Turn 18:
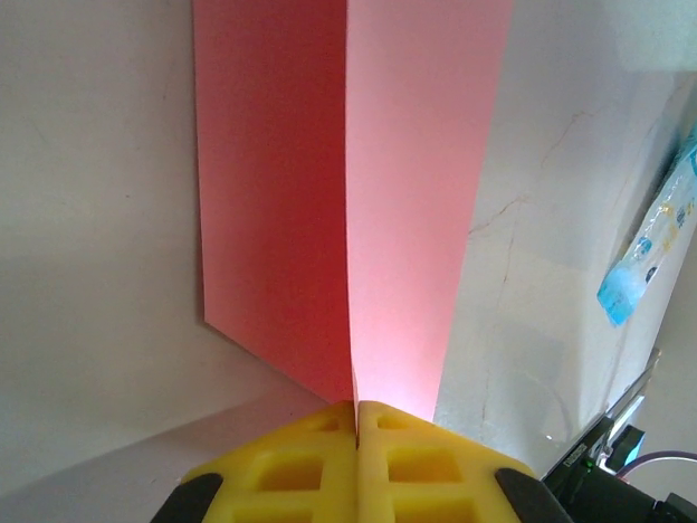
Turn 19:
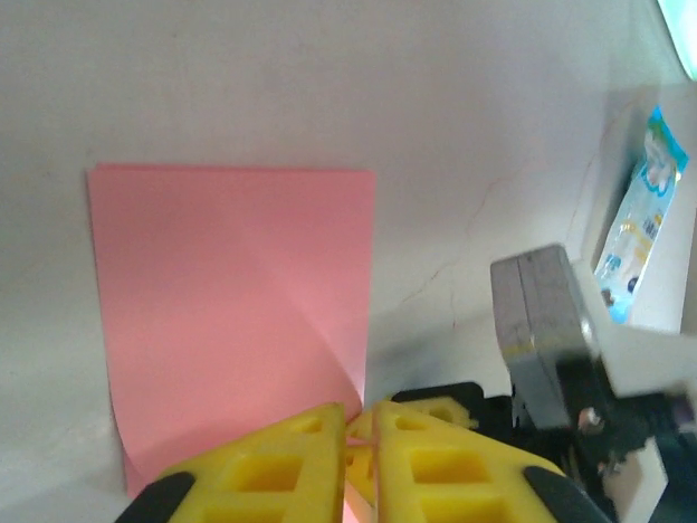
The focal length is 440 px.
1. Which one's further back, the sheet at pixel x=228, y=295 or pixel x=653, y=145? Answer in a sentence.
Pixel x=653, y=145 is farther.
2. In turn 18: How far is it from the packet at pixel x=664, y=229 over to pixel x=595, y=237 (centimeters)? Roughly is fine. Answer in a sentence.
I'd say 10 cm.
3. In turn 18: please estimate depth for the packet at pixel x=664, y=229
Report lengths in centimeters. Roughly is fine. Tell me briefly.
Depth: 31 cm.
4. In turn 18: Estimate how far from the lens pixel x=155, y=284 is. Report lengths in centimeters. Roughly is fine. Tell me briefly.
Around 9 cm.
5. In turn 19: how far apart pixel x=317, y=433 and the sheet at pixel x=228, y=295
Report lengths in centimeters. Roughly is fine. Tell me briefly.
~8 cm
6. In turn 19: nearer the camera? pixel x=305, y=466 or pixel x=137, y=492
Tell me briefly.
Looks like pixel x=305, y=466.
